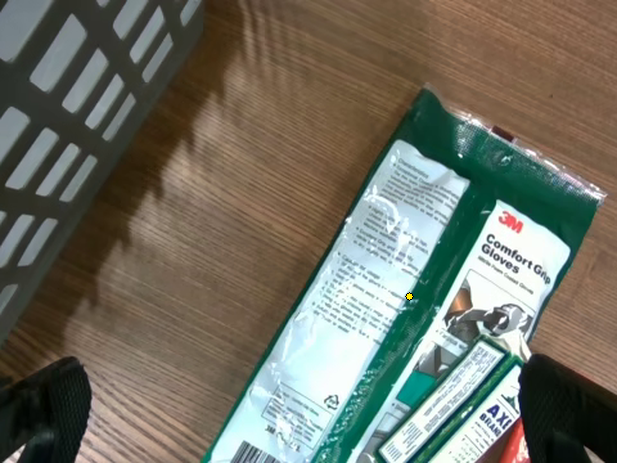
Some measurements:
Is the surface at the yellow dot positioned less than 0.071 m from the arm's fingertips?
Nope.
